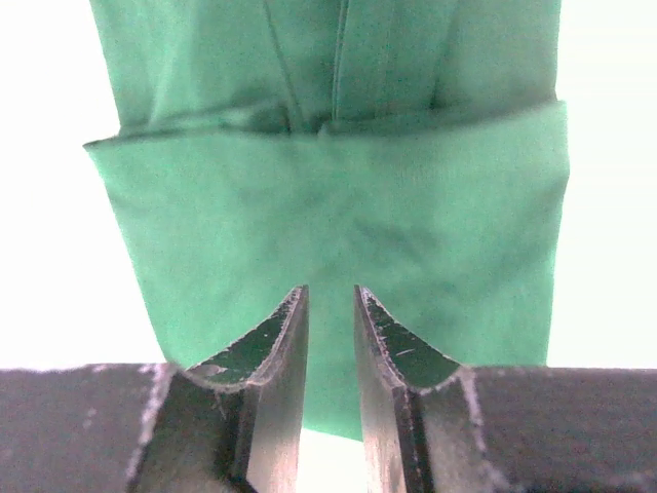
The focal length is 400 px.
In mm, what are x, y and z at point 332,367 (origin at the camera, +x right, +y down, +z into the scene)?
(1, 73, 236)

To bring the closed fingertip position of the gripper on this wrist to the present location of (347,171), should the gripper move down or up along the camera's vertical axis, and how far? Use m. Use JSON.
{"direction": "up", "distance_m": 0.051}

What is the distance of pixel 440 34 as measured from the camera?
164 mm

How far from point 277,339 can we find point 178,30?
0.179 metres

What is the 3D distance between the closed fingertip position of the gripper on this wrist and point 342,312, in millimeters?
78

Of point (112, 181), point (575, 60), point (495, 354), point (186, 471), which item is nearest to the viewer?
point (186, 471)

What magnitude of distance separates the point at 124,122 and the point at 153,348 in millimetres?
172

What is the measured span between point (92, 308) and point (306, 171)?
0.240m

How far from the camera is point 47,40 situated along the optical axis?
10.56 inches

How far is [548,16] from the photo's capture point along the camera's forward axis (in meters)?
0.160

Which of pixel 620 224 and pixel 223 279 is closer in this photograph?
pixel 620 224

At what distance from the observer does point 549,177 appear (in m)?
0.181

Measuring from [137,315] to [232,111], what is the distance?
0.635 feet

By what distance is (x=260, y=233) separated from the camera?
0.224m

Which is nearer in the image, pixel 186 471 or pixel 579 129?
pixel 186 471

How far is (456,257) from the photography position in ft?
0.657

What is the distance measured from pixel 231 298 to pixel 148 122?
4.47 inches

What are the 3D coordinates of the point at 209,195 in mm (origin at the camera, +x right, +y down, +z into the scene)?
(-67, -26, 225)

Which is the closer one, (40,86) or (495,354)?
(495,354)

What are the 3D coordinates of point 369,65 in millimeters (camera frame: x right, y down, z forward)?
(17, -76, 173)

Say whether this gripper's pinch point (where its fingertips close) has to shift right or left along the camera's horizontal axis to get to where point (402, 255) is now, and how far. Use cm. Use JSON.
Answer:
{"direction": "right", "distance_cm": 3.8}

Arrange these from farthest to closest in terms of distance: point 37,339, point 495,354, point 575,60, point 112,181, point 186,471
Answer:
point 37,339 > point 112,181 > point 495,354 > point 575,60 > point 186,471

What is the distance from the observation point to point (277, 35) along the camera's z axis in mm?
183

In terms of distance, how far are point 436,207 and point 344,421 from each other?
14.6cm

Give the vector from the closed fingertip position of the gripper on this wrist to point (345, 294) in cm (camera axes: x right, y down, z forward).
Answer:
(0.9, 1.1, 7.2)

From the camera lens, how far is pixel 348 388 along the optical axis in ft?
0.779

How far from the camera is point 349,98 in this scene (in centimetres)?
18.1
